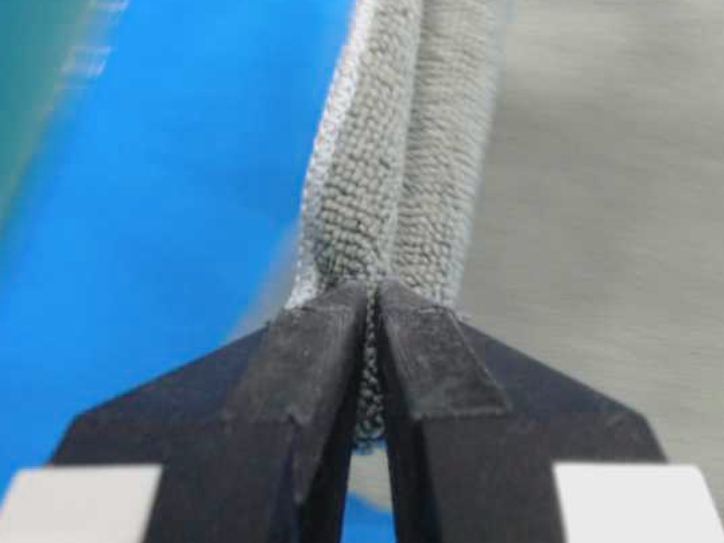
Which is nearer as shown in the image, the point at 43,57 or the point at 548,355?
the point at 548,355

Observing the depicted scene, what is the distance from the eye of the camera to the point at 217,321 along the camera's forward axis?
12.82 inches

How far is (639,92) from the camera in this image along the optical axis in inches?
12.43

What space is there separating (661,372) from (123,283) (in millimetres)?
203

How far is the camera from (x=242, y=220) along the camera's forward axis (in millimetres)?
342

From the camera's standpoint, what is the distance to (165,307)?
0.33 metres

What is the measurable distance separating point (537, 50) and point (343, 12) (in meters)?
0.09

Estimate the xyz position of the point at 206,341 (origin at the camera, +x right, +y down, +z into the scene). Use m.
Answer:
(-0.058, 0.026, 0.323)

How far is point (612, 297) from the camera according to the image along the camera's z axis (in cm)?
28.3

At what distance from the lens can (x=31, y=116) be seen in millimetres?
381

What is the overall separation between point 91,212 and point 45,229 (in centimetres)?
2.1

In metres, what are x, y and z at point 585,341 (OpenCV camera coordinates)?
(0.072, 0.023, 0.275)

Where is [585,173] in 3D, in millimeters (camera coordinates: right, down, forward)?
(80, -35, 306)

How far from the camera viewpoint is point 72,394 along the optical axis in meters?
0.33

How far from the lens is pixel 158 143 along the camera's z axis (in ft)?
1.19

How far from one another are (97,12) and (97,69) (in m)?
0.03

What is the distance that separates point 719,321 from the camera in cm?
27.8

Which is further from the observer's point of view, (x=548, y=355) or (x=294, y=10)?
(x=294, y=10)

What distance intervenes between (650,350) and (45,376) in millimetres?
224

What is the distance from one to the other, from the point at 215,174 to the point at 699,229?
0.19m
